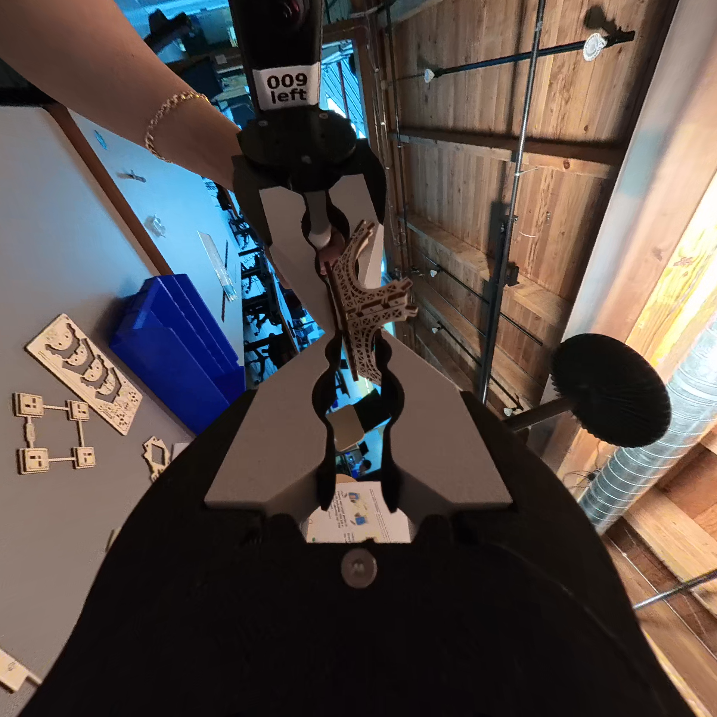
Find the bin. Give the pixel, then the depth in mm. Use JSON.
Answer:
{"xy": [174, 341], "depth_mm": 485}

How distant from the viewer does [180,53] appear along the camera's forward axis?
3573 mm

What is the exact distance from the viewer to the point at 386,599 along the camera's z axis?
0.046 meters

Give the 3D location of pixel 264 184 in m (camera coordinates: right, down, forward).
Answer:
(-0.056, -0.105, 0.181)

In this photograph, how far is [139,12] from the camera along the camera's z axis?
3.243 metres

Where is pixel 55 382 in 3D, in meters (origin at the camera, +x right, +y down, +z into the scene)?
(-0.364, 0.029, 0.361)

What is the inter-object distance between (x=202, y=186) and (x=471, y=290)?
12.524ft

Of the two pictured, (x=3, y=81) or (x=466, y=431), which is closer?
(x=466, y=431)

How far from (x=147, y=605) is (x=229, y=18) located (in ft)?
19.422

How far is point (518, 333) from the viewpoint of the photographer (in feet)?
12.509

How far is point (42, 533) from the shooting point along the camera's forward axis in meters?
0.290

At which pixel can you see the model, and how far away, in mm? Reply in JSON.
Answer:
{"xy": [372, 306], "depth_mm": 128}

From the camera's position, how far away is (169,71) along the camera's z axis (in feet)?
0.802

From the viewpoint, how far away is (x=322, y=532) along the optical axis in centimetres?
53.5

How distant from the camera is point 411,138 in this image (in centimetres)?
407.1

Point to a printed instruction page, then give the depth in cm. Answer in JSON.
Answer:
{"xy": [357, 512], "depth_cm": 58.6}

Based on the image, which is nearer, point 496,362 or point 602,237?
point 602,237

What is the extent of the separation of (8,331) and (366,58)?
568.2 cm

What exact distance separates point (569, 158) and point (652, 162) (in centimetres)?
99.1

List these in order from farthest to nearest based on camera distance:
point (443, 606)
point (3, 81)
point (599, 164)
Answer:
1. point (599, 164)
2. point (3, 81)
3. point (443, 606)
